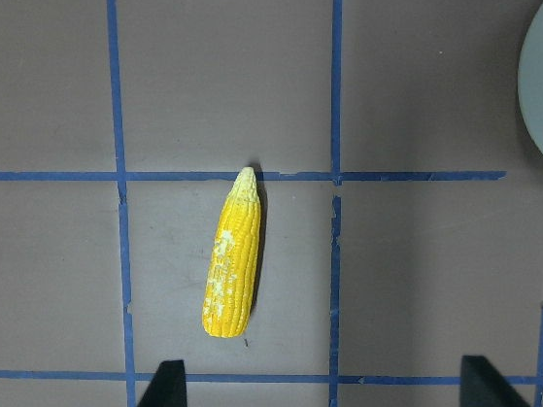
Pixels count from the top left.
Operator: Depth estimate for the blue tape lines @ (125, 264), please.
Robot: ~52.1 cm.
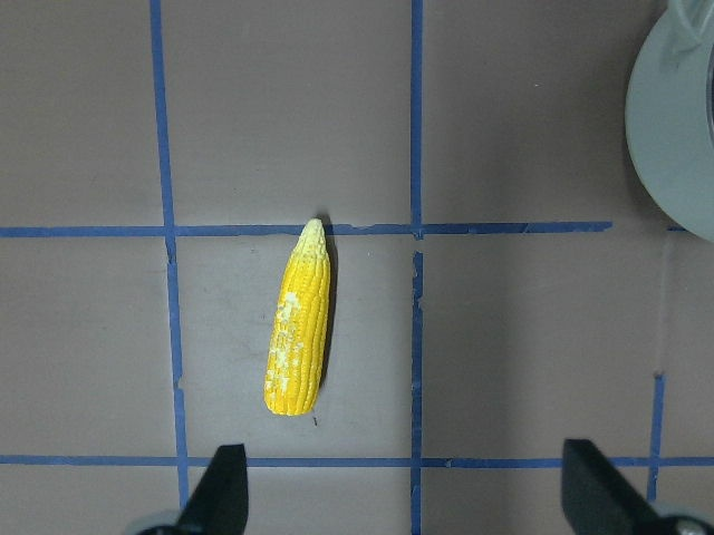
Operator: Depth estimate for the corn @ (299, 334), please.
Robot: ~46.5 cm.
